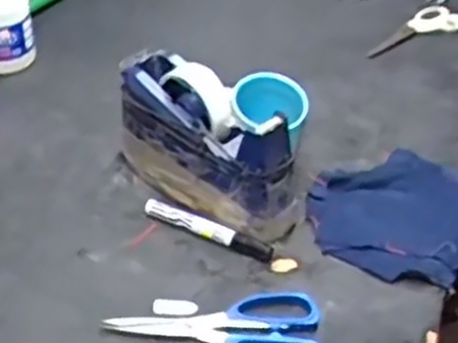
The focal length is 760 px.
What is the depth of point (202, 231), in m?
0.715
